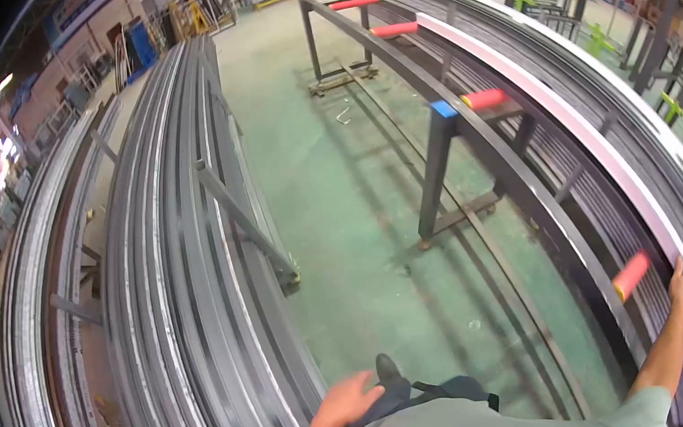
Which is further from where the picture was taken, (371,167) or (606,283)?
(371,167)

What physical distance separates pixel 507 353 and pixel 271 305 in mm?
1149

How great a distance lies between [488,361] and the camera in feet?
3.551

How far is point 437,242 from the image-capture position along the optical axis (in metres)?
1.511

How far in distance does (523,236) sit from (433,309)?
76.0 centimetres

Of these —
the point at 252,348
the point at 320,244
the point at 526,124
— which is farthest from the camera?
the point at 320,244

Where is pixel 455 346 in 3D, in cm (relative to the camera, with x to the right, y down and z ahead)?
(54.3, 65.0, 116.7)

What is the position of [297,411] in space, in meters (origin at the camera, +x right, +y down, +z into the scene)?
(-0.148, 0.558, 0.648)

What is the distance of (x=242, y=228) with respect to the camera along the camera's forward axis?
985 millimetres

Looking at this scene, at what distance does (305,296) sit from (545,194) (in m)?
1.273

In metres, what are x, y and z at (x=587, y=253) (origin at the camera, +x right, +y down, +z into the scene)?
(0.551, 0.079, 0.445)

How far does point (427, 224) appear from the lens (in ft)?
4.178

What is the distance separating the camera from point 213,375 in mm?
697

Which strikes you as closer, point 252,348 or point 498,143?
point 498,143

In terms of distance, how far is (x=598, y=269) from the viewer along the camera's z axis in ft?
1.395

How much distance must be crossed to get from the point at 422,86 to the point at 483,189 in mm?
1083

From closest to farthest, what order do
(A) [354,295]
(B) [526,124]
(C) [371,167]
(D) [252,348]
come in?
1. (D) [252,348]
2. (B) [526,124]
3. (A) [354,295]
4. (C) [371,167]

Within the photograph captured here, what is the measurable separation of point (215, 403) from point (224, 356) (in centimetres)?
15.8

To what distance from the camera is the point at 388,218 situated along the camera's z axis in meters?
1.687

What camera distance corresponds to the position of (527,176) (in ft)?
1.884

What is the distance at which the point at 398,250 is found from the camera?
5.029 feet

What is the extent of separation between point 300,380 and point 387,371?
24.44 inches
